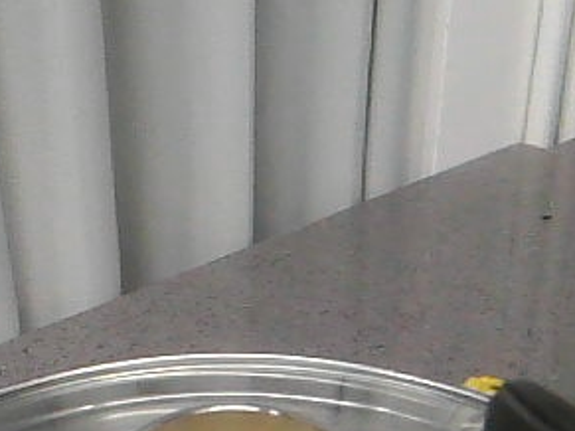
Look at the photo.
Query: In terms of depth, which comes first from the camera: the spot at pixel (564, 248) or the spot at pixel (95, 50)?
Result: the spot at pixel (95, 50)
Query: Do you think the spot at pixel (26, 50) or the spot at pixel (489, 281) is closer to the camera?
Result: the spot at pixel (26, 50)
Query: From the camera's point of view, is the spot at pixel (283, 169) more than 2000 mm away?
Result: no
Query: How much distance separates the camera from the spot at pixel (30, 174)?
Result: 536 mm
